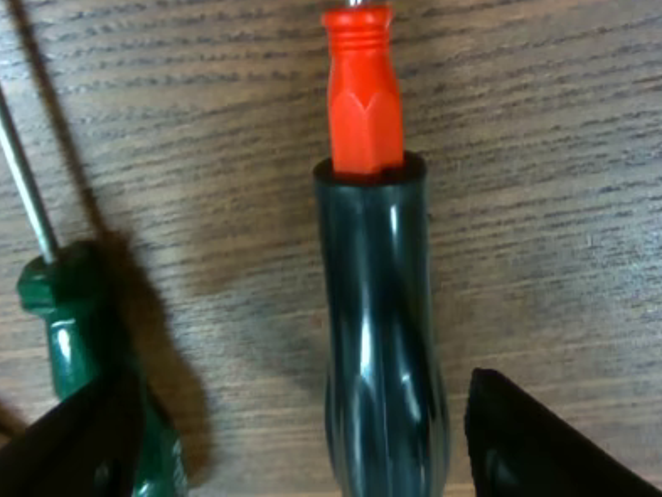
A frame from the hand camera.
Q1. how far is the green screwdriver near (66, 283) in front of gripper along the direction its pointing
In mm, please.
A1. roughly 9 millimeters

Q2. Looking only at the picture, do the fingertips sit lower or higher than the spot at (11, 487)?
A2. higher

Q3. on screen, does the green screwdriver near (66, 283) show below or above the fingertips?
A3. above

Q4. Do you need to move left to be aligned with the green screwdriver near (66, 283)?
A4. yes

